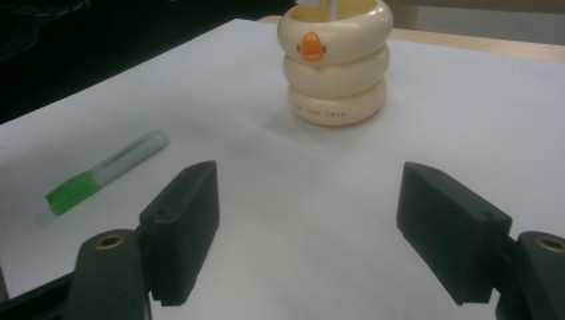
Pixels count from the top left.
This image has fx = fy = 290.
Input: If I'm looking through this camera, how far away is the cream ringed holder (inches)?
Output: 9.5 inches.
Input: Let's figure out how wide the green highlighter is. [inches]
Output: 0.8 inches.
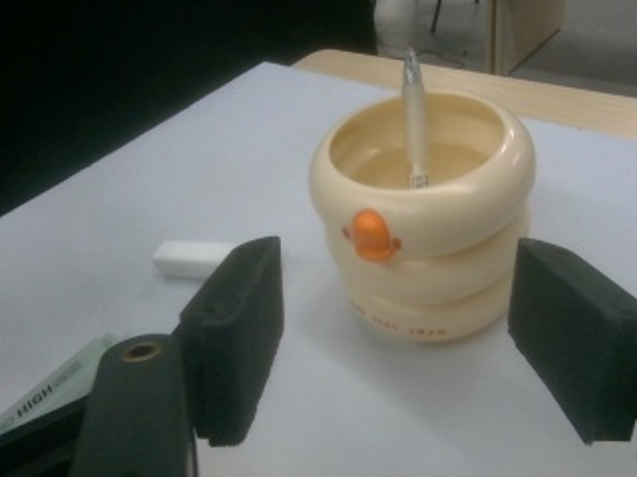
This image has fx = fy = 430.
Input: If I'm looking through this camera, how far away is the cup (inches)?
Output: 6.5 inches.
Input: Let's figure out how wide the cup is. [inches]
Output: 4.0 inches.
